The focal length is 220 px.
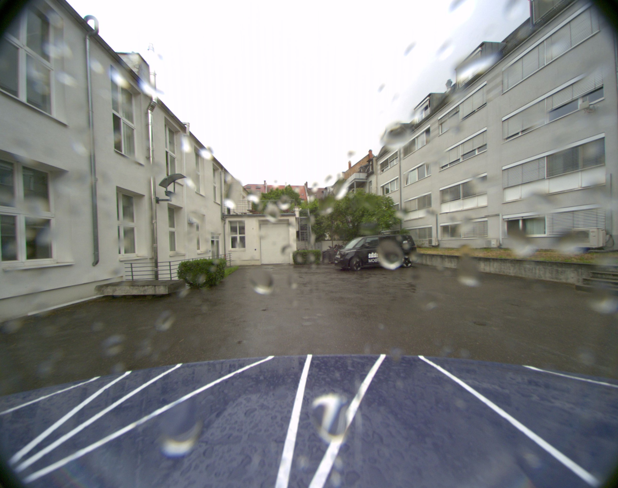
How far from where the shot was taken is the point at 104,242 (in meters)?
6.62

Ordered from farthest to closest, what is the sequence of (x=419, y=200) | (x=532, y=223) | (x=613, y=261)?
(x=419, y=200), (x=532, y=223), (x=613, y=261)

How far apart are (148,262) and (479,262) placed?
1380cm

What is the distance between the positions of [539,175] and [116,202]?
19.9 meters

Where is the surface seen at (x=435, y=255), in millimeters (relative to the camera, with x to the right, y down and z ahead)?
(7532, 516, 13025)

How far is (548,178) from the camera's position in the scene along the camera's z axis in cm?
1151

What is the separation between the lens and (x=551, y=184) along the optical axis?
11458mm

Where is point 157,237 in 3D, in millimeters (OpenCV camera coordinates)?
(-6446, -369, 9172)

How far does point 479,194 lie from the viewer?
1545 centimetres

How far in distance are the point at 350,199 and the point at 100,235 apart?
20.6m

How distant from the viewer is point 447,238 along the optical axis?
18.4 m

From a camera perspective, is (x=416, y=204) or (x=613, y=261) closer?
(x=613, y=261)

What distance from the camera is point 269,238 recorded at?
711 inches

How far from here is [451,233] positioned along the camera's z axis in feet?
59.0

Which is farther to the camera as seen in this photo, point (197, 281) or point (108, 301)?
point (197, 281)

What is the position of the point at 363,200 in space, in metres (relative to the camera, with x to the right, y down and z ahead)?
(5.93, -5.07, 24.01)

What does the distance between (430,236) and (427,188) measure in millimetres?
4998

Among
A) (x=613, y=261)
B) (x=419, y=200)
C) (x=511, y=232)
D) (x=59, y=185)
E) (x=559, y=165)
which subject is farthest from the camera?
(x=419, y=200)

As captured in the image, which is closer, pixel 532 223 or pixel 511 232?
pixel 532 223

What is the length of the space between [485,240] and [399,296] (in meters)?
12.7

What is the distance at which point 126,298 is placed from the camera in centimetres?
585

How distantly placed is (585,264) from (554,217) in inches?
241

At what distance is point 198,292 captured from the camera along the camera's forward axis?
8.00m
